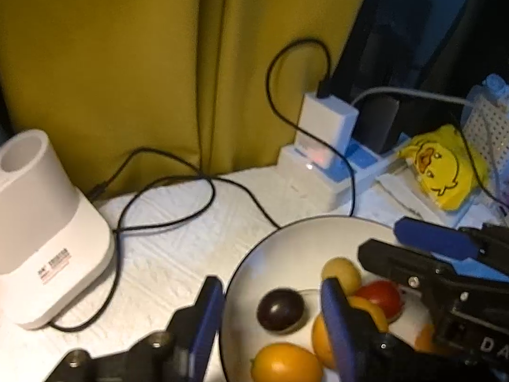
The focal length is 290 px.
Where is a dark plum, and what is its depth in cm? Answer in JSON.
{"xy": [280, 311], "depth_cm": 14.9}
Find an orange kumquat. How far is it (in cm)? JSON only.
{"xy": [287, 372], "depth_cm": 12.3}
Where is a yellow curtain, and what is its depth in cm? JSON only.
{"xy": [178, 28], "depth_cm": 13.7}
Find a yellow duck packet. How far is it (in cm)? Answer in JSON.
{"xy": [443, 174], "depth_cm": 24.9}
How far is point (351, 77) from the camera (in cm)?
31.0
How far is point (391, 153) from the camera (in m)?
0.297
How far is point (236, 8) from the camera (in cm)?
15.3
